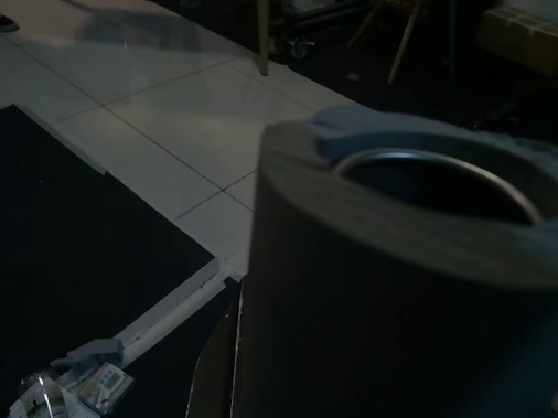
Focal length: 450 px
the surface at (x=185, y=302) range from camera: 87.0 cm
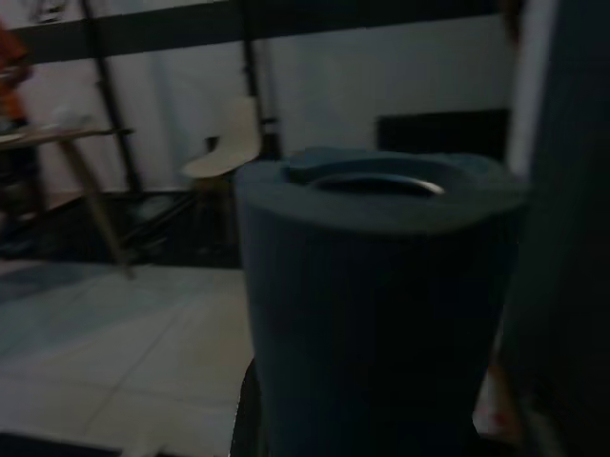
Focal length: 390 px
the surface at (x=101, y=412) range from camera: 107.5 cm
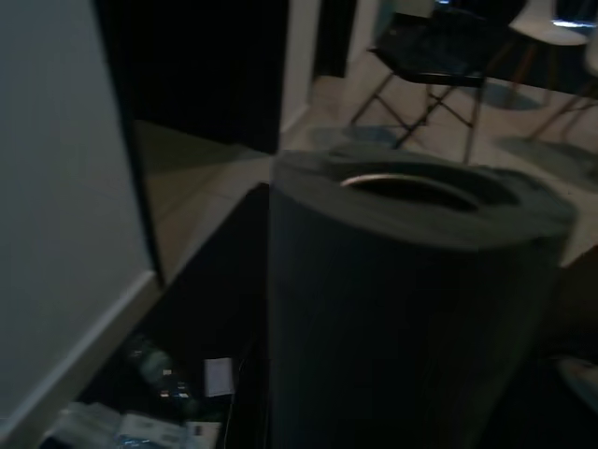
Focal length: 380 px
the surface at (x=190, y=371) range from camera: 74.3 cm
